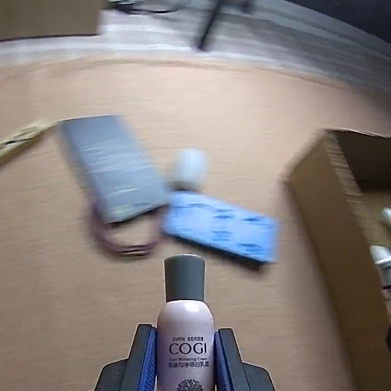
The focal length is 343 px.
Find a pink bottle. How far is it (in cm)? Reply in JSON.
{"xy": [186, 367], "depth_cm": 10.8}
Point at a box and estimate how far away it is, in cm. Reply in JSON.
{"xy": [328, 177], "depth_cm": 23.7}
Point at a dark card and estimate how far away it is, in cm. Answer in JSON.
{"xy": [111, 170], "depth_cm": 23.4}
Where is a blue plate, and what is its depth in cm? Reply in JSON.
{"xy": [219, 236], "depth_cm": 23.5}
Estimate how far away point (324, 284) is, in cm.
25.4
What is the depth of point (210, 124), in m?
0.289
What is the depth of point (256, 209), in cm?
26.4
